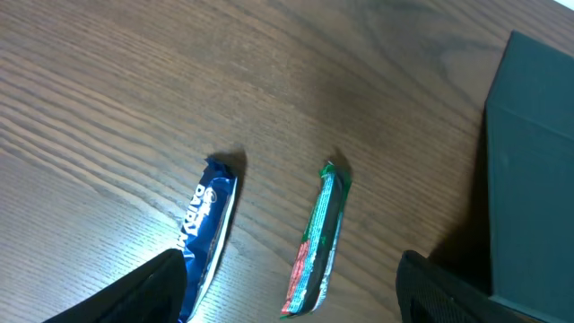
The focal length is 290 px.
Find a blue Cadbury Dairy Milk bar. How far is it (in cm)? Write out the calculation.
Position in the image: (206, 221)
Opposite edges: (179, 236), (221, 248)
Apparent size = √((221 - 179)² + (248 - 236)²) = 44 px
True size ≈ 3.8 cm
Distance from the camera = focal length × true size / apparent size = 290 × 3.8 / 44 = 25.0 cm
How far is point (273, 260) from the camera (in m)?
0.267
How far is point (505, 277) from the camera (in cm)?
20.5
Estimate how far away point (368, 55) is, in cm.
27.5
